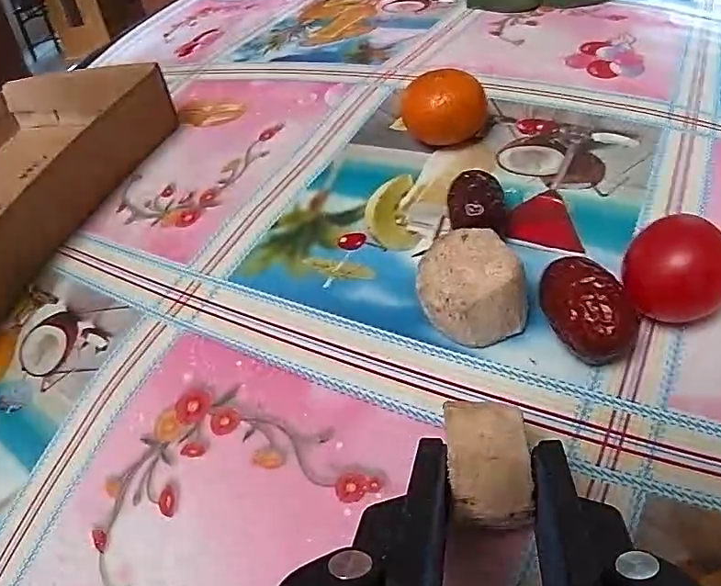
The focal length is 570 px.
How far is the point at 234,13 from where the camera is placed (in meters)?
0.420

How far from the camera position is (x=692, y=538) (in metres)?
0.101

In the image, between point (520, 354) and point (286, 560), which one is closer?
point (286, 560)

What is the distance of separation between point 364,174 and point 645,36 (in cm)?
18.4

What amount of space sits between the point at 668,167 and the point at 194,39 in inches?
14.05

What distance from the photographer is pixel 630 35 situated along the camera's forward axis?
262 millimetres

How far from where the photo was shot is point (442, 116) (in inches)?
7.92

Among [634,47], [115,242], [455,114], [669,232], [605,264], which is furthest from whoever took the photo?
[634,47]

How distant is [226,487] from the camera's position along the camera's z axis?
0.457 ft

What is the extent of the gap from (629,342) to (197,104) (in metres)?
0.266

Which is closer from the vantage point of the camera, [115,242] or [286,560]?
[286,560]

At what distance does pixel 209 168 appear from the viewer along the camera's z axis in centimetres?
24.9

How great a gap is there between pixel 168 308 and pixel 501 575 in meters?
0.139

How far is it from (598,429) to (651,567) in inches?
2.40

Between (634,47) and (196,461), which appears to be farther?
(634,47)

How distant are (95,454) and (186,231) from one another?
9.7cm

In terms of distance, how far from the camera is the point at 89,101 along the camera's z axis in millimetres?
309

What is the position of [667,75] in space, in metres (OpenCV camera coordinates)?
(0.141, -0.107, 0.226)

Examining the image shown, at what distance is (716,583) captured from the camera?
0.301ft

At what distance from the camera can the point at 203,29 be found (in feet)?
1.339

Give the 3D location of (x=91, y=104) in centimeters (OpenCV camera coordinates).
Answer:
(-17.2, -11.4, 30.9)

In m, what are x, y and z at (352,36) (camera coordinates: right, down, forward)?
(-0.011, -0.156, 0.321)

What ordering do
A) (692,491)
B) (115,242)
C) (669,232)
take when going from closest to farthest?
(692,491) < (669,232) < (115,242)
